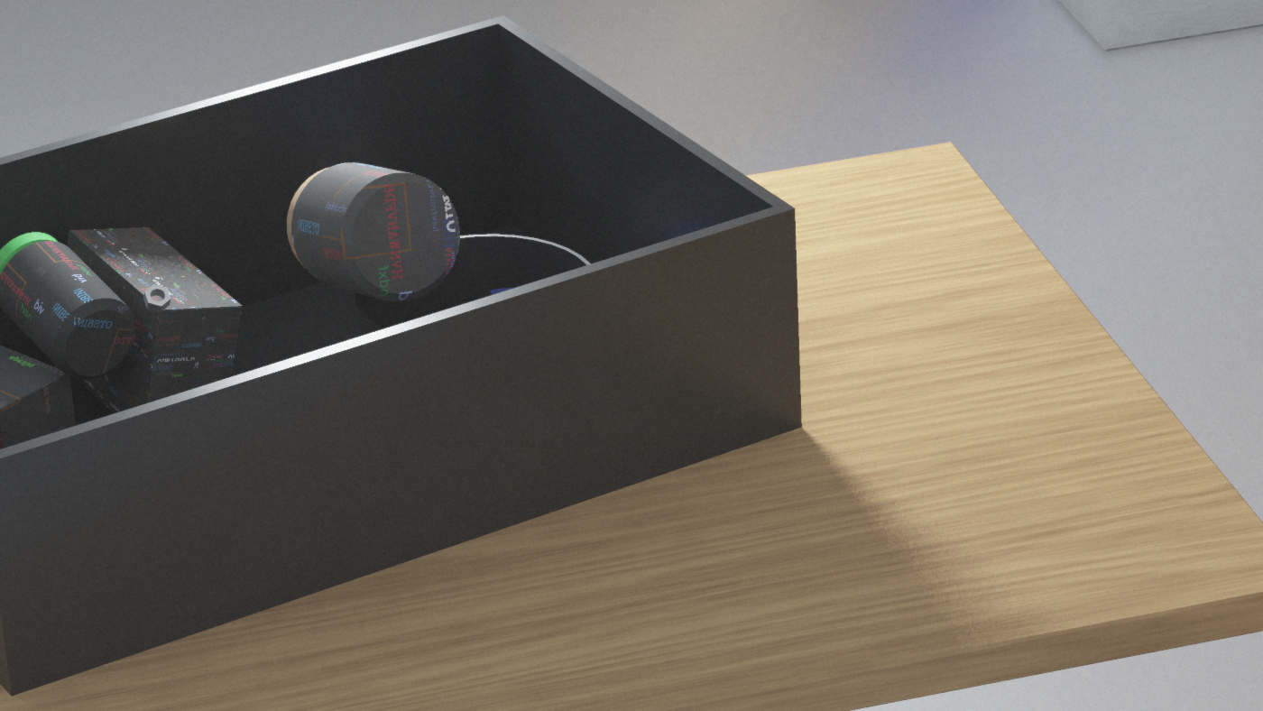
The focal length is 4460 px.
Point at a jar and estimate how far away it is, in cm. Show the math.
Pixel: (64, 307)
Endpoints: (30, 337), (94, 272)
Size in pixels = sqrt((94 - 30)**2 + (337 - 272)**2) = 91 px
Actual size ~ 6.2 cm
Depth = focal length * actual size / size in pixels = 4460 * 6.2 / 91 = 303.9 cm
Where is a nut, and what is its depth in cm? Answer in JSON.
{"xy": [157, 292], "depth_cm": 305.6}
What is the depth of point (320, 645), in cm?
287.4
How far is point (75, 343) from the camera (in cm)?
302.9
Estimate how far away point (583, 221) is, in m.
3.282
